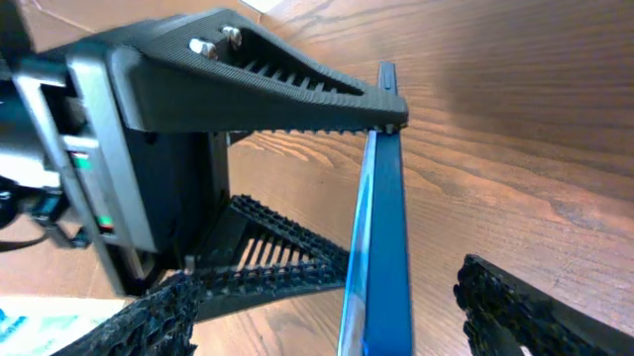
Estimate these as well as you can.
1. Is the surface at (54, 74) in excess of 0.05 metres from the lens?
Yes
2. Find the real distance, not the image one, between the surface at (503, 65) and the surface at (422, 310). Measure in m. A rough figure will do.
0.21
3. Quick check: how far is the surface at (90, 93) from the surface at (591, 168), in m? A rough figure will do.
0.25
